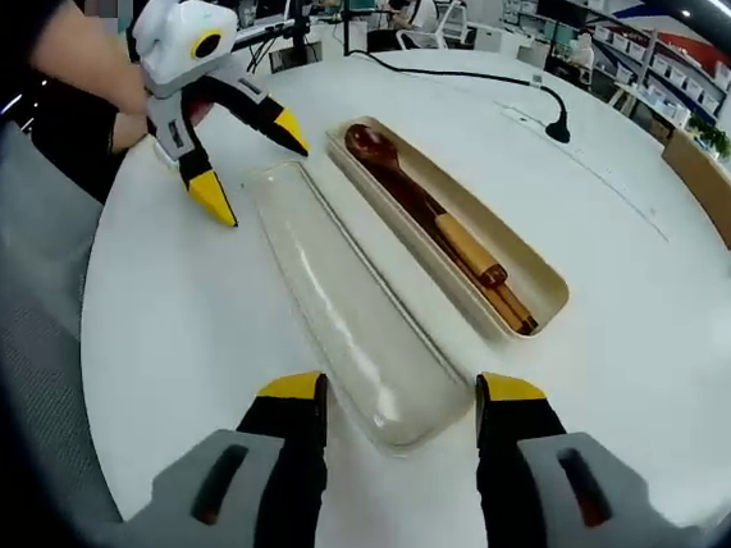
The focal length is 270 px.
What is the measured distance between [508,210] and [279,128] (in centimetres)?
20.5

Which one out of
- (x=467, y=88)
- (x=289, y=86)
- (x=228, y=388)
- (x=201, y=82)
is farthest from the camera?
(x=289, y=86)

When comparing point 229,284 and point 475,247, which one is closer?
point 475,247

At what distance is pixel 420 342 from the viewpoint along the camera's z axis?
0.136m

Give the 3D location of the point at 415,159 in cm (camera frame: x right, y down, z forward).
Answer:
(3.8, -8.9, 19.4)

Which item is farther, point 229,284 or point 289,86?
point 289,86

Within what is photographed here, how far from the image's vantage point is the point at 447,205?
177 mm

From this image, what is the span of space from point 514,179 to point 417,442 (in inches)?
8.78

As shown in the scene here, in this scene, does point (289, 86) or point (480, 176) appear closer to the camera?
point (480, 176)

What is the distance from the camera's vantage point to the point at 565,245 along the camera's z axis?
16.5 cm

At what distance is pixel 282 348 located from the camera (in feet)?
0.458

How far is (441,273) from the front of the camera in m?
0.151

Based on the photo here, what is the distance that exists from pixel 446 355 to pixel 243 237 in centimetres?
15.8

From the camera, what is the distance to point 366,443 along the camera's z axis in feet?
0.363

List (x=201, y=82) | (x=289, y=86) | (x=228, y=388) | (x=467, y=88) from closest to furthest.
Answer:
(x=228, y=388) < (x=201, y=82) < (x=467, y=88) < (x=289, y=86)

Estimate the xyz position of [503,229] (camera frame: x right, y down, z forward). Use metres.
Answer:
(0.083, -0.026, 0.147)

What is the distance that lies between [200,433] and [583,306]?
248mm

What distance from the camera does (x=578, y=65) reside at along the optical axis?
2.159 m

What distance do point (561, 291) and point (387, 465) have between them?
0.419 ft

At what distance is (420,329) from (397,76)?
1.498ft

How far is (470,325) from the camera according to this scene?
139 millimetres

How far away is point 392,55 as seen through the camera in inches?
20.20

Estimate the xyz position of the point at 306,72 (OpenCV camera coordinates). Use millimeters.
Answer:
(-137, -418, 445)
